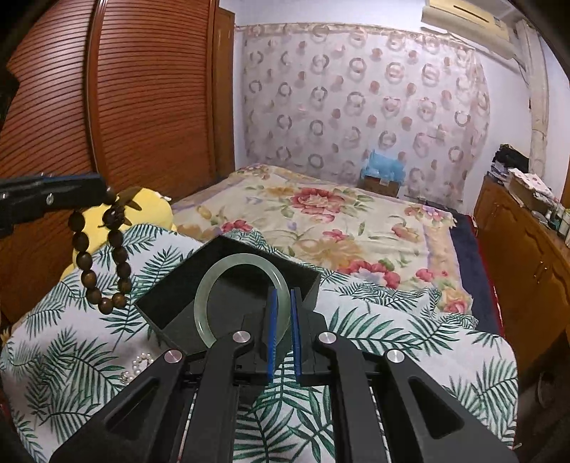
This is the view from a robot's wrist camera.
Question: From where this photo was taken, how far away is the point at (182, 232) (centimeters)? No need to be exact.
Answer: 76 cm or so.

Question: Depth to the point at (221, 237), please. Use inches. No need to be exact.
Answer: Estimated at 10 in.

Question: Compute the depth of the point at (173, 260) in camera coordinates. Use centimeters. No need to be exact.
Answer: 29 cm or so.

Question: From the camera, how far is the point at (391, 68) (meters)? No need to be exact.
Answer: Around 1.21 m.

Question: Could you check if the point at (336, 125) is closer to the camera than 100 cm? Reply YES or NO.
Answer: NO.

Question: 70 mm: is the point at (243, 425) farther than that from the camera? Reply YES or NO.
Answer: YES.

